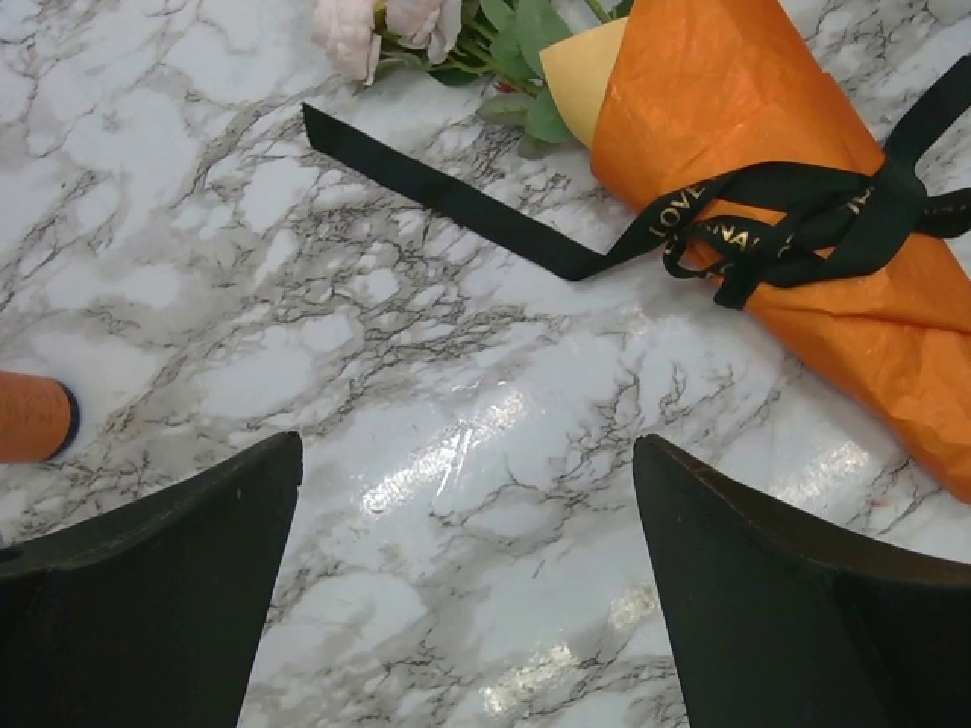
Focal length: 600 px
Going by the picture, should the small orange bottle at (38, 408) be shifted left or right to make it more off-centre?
left
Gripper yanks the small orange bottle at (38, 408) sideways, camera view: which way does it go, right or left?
right
